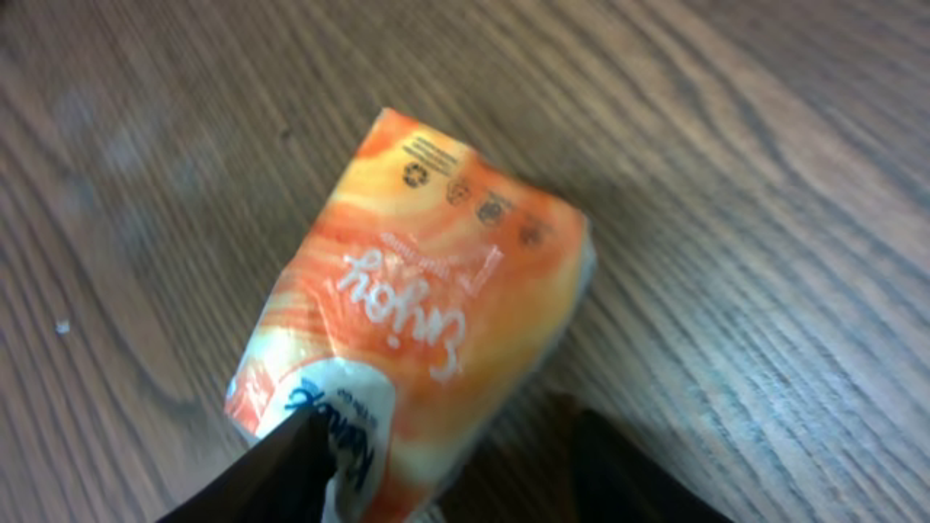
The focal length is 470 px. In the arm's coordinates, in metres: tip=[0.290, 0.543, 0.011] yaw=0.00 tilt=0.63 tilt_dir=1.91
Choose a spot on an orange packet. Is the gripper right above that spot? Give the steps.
Orange packet: at (433, 278)
Where the gripper would land: (459, 432)
Error right in the picture ≈ -0.003 m
Error up in the picture ≈ 0.030 m
Picture right, in the arm's axes = (cos(yaw), sin(yaw)) = (cos(0.00), sin(0.00)) = (1.000, 0.000)
Picture up, in the arm's axes = (-sin(yaw), cos(yaw)) = (0.000, 1.000)
Move = error right * picture right + error up * picture up = -0.003 * (1.000, 0.000) + 0.030 * (0.000, 1.000) = (-0.003, 0.030) m
Target = tip + move = (0.290, 0.543) + (-0.003, 0.030) = (0.287, 0.573) m
Distance to move = sqrt((-0.003)^2 + 0.030^2) = 0.030 m
Lined up (within 0.02 m)? 0.030 >= 0.02, so no
